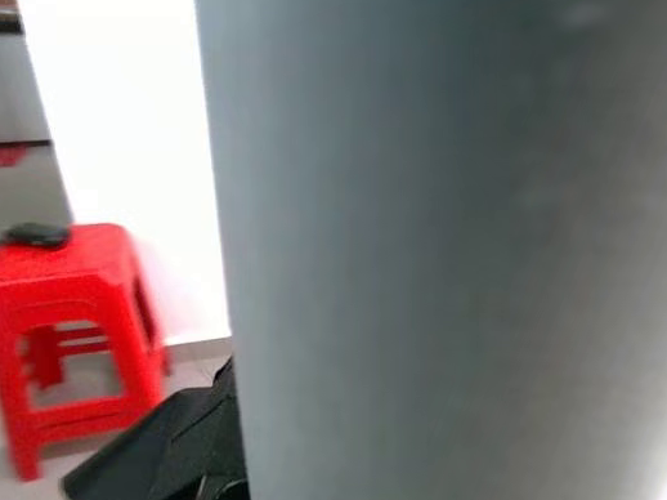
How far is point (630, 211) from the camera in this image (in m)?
0.043

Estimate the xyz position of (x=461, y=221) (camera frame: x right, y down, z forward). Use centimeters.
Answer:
(1.1, -0.2, 4.4)

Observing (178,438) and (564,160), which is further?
(178,438)

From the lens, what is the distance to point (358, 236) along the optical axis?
0.153 ft

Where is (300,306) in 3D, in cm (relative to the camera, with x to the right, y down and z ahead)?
(-0.3, 0.6, 5.1)

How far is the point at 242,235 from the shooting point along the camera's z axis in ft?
0.177

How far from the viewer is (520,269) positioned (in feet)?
0.146

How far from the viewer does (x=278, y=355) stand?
0.055m

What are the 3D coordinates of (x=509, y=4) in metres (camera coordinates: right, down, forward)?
(0.014, -0.019, 0.040)

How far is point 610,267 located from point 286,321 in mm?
31

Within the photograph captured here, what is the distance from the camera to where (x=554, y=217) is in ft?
0.142

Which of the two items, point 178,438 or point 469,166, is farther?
point 178,438

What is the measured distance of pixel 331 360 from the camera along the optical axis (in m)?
0.051

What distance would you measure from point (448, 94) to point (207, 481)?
0.052 meters

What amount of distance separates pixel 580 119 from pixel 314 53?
2.2 cm

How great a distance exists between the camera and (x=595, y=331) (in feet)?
0.150

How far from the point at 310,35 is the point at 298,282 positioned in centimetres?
2.2

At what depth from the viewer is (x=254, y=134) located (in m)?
0.049

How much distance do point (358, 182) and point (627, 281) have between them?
0.99 inches

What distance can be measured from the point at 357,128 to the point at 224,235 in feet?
0.070
